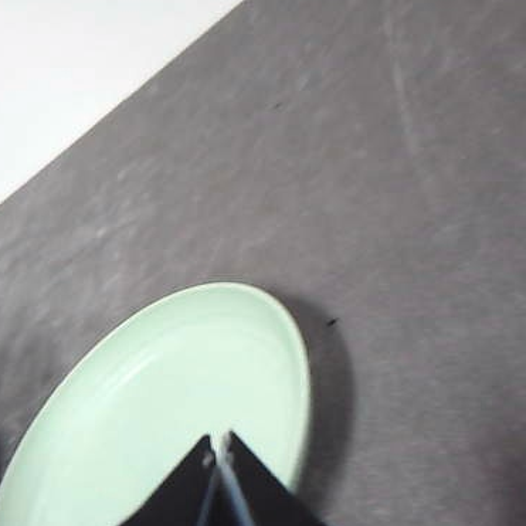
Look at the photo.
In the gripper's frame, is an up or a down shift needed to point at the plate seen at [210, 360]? down
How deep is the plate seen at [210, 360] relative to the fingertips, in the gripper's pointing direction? 8in
